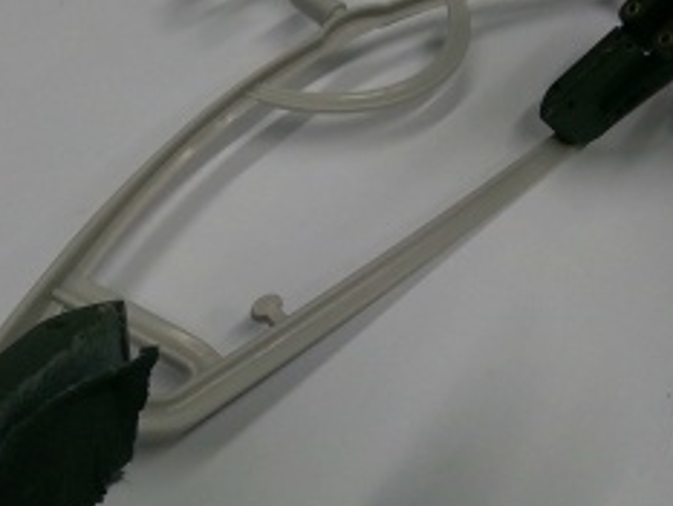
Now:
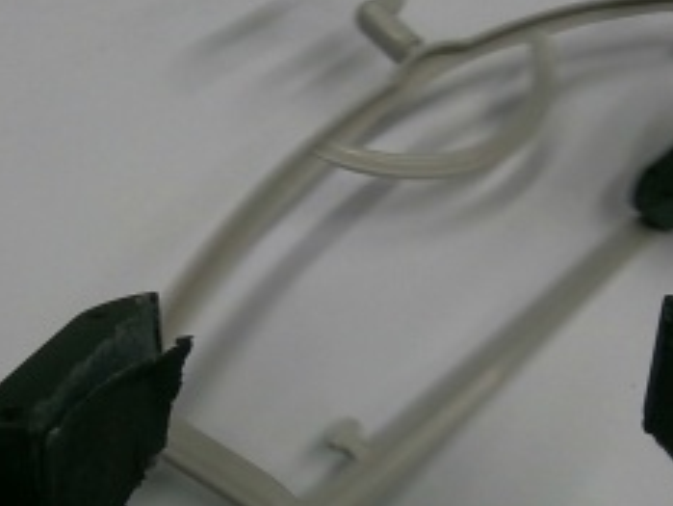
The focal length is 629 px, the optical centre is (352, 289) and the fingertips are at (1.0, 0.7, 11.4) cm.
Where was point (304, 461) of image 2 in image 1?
[231, 328]
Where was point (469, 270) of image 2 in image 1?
[387, 183]
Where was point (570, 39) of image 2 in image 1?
[487, 1]
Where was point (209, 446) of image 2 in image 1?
[146, 315]
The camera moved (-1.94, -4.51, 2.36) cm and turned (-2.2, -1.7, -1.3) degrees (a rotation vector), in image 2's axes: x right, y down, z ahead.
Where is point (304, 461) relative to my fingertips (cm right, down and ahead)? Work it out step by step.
Match in image 1: (231, 328)
Lens distortion: small
With the camera's turn undone = (231, 328) rotated by (2.2, 1.7, 1.3) degrees = (250, 301)
Parallax in y = 301 − 461 = -160 px
Pixels from centre = 301 − 289 = 12 px
Depth = (focal length × move down − pixels from centre × move ahead) / parallax = (629 × (-4.51) − 12 × 2.36) / (-160) = (-2836.79 − 28.32) / (-160) = -2865.11 / (-160) = 17.9 cm
Right of the camera = (x − centre x) × depth / focal length = (304 − 352) × 17.9 / 629 = -1.4 cm
Down from the camera = (y − centre y) × depth / focal length = (461 − 289) × 17.9 / 629 = 4.9 cm
From the fingertips = (right, down, depth) − fingertips = (-1.4, 4.9, 17.9) − (1.0, 0.7, 11.4) = (-2.4, 4.2, 6.5) cm
Would closing now pinch that exact spot? no
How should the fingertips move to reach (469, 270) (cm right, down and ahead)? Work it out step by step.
Match in image 1: (387, 183)
Lens distortion: small
With the camera's turn undone = (387, 183) rotated by (2.2, 1.7, 1.3) degrees = (409, 159)
Parallax in y = 159 − 270 = -111 px
Pixels from centre = 159 − 289 = -130 px
Depth = (focal length × move down − pixels from centre × move ahead) / parallax = (629 × (-4.51) − (-130) × 2.36) / (-111) = (-2836.79 − (-306.8)) / (-111) = -2529.99 / (-111) = 22.8 cm
Right of the camera = (x − centre x) × depth / focal length = (469 − 352) × 22.8 / 629 = 4.2 cm
Down from the camera = (y − centre y) × depth / focal length = (270 − 289) × 22.8 / 629 = -0.7 cm
From the fingertips = (right, down, depth) − fingertips = (4.2, -0.7, 22.8) − (1.0, 0.7, 11.4) = (3.2, -1.4, 11.4) cm
Would closing now pinch that exact spot? no
